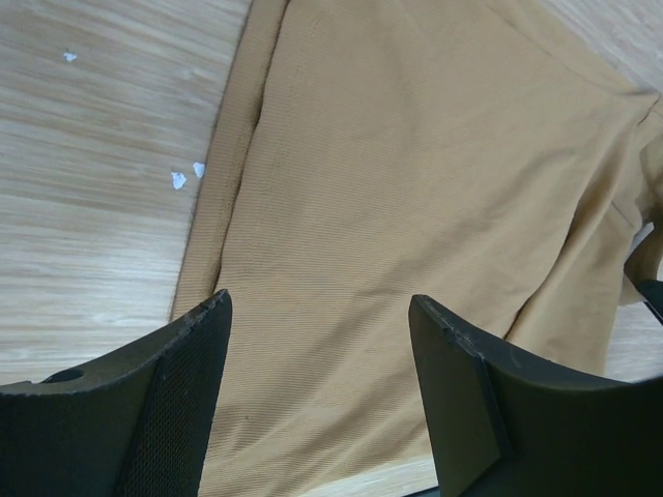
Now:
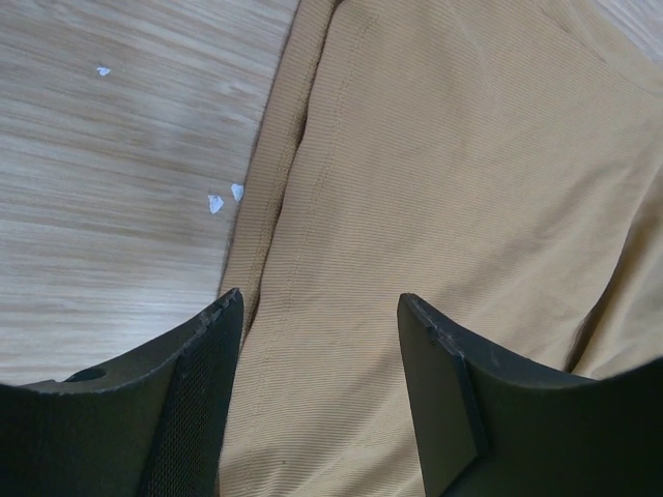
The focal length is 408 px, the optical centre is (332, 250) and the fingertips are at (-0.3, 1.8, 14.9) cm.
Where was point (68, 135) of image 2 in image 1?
[38, 115]
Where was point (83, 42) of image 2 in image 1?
[50, 30]
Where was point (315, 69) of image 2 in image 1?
[270, 58]
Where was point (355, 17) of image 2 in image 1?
[308, 9]
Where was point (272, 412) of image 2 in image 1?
[234, 372]
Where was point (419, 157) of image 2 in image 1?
[370, 141]
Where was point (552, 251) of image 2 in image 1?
[502, 230]
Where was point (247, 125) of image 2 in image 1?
[207, 109]
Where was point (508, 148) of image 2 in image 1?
[457, 134]
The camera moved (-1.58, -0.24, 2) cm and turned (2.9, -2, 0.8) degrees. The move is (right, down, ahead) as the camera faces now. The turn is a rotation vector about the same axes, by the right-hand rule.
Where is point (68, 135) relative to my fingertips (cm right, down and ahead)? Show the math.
Same point in image 1: (38, 115)
Lens distortion: small
Without the rotation = (38, 115) rotated by (-2.9, 2, -0.8) degrees = (62, 144)
Parallax in y = 144 - 135 = 9 px, too small to triangulate
Depth ≈ 13.7 cm
Right of the camera = (x - centre x) · depth / focal length = (68 - 332) · 13.7 / 408 = -8.9 cm
Down from the camera = (y - centre y) · depth / focal length = (135 - 250) · 13.7 / 408 = -3.9 cm
Offset = (right, down, depth) - fingertips = (-8.9, -3.9, 13.7) - (-0.3, 1.8, 14.9) = (-8.6, -5.7, -1.2) cm
Between the fingers? no
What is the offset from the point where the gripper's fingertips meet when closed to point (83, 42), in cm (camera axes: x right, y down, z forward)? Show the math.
Same point in image 1: (50, 30)
Lens distortion: small
Without the rotation = (50, 30) rotated by (-2.9, 2, -0.8) degrees = (74, 64)
Parallax in y = 64 - 42 = 22 px
Pixels from centre = 64 - 250 = -186 px
Depth = (focal length · move down - pixels from centre · move ahead) / parallax = (408 · (-0.24) - (-186) · 2) / 22 = (-97.92 - (-372)) / 22 = 274.08 / 22 = 12.5 cm
Right of the camera = (x - centre x) · depth / focal length = (83 - 332) · 12.5 / 408 = -7.6 cm
Down from the camera = (y - centre y) · depth / focal length = (42 - 250) · 12.5 / 408 = -6.4 cm
Offset = (right, down, depth) - fingertips = (-7.6, -6.4, 12.5) - (-0.3, 1.8, 14.9) = (-7.3, -8.2, -2.4) cm
Between the fingers? no
